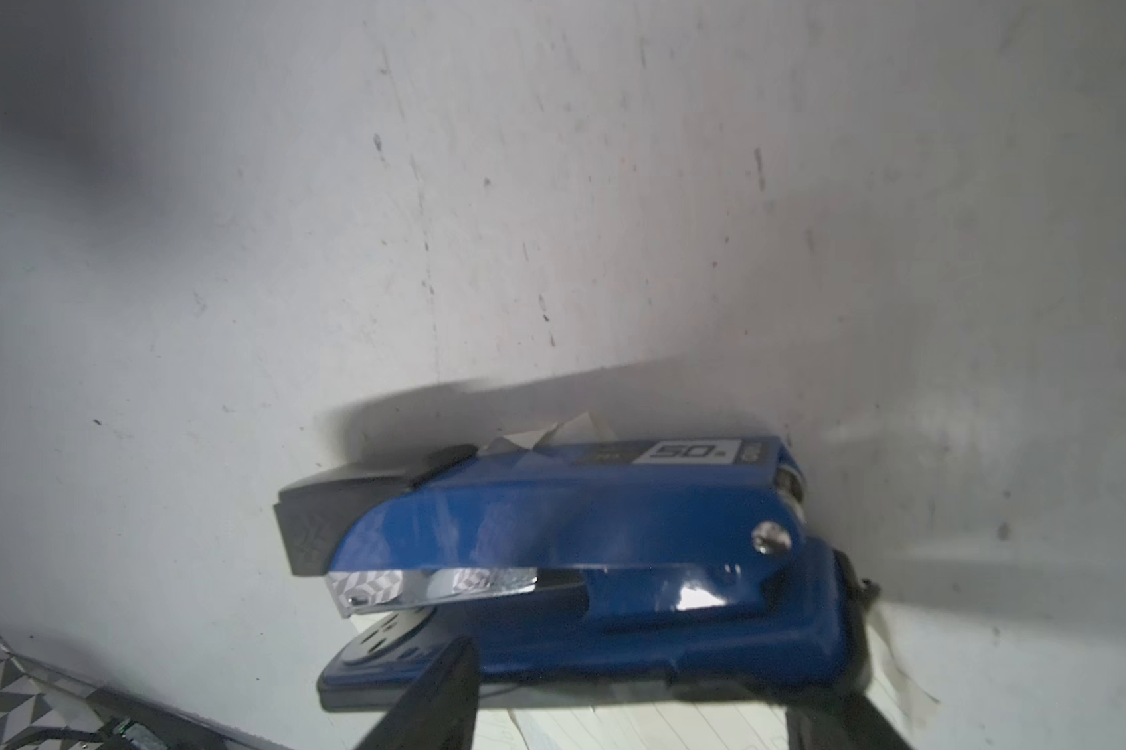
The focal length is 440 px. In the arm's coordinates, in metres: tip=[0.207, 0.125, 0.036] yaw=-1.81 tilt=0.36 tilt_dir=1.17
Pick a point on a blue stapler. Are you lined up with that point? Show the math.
Blue stapler: at (630, 572)
Going straight down, the gripper lands at: (622, 653)
Offset right in the picture ≈ 0.001 m
Offset up in the picture ≈ 0.024 m
Picture right, in the arm's axes = (cos(yaw), sin(yaw)) = (cos(-1.81), sin(-1.81)) = (-0.237, -0.972)
Picture up, in the arm's axes = (-sin(yaw), cos(yaw)) = (0.972, -0.237)
Move = offset right × picture right + offset up × picture up = 0.001 × (-0.237, -0.972) + 0.024 × (0.972, -0.237) = (0.023, -0.007) m
New position = tip + move = (0.207, 0.125) + (0.023, -0.007) = (0.230, 0.118) m
Length of the move = √(0.023² + (-0.007)²) = 0.024 m
Lined up (within 0.02 m)? 0.024 ≥ 0.02, so no
